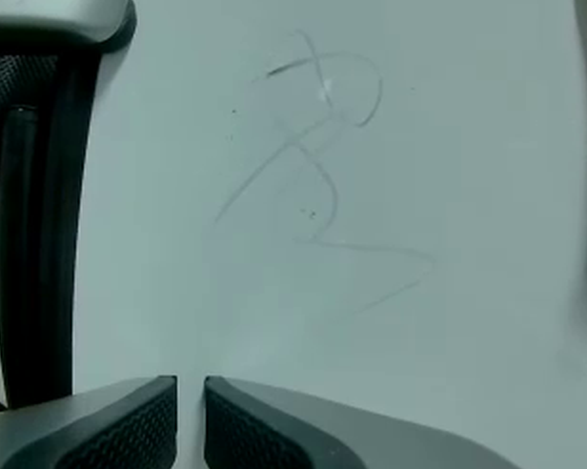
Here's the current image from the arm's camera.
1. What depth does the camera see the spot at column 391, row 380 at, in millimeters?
109 mm.
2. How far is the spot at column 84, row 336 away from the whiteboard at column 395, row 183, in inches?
5.3 in.
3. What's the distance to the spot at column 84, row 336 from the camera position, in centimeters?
9.3 cm.
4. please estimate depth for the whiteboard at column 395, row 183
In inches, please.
4.1 in.
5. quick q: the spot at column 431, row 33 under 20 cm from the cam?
Yes.
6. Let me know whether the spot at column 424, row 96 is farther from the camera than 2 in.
Yes.
